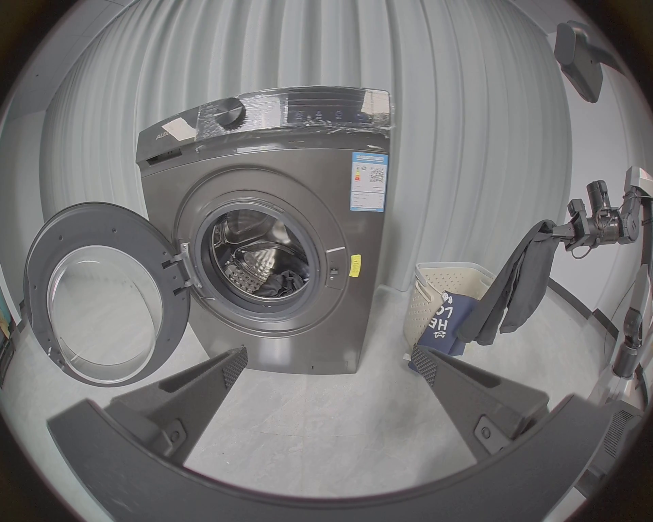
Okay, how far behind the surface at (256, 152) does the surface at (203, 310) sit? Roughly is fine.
18 cm

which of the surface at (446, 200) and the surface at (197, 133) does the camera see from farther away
The surface at (446, 200)

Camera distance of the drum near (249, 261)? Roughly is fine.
73 cm

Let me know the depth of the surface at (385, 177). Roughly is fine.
31 cm

